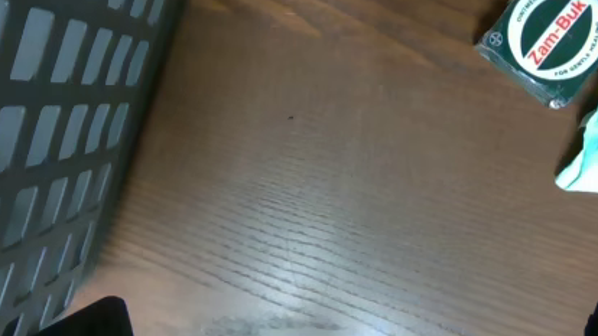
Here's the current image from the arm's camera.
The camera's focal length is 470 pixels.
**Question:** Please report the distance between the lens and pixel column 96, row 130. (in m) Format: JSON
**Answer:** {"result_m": 0.246}

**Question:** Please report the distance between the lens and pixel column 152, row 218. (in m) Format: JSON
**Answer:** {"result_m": 0.330}

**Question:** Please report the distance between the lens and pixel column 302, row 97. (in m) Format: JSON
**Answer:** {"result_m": 0.303}

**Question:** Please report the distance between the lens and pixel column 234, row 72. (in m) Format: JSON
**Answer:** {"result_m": 0.309}

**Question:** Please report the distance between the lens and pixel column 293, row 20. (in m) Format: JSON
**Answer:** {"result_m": 0.299}

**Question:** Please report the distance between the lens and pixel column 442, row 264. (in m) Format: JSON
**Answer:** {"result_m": 0.298}

